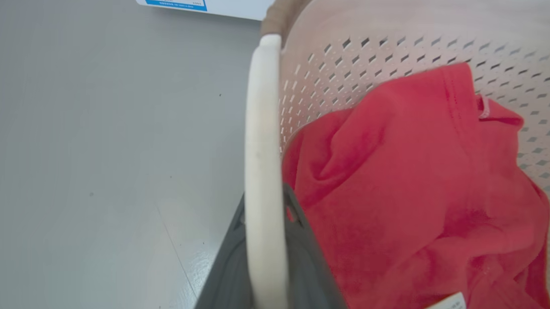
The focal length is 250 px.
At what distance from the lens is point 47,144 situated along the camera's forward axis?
0.254 m

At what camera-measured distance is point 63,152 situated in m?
0.252

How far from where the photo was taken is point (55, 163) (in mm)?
252

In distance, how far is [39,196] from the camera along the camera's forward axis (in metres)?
0.247

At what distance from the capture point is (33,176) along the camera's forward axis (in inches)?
9.92

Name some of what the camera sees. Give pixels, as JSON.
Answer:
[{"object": "perforated basket wall", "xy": [404, 31]}]

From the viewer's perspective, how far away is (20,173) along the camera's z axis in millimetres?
252
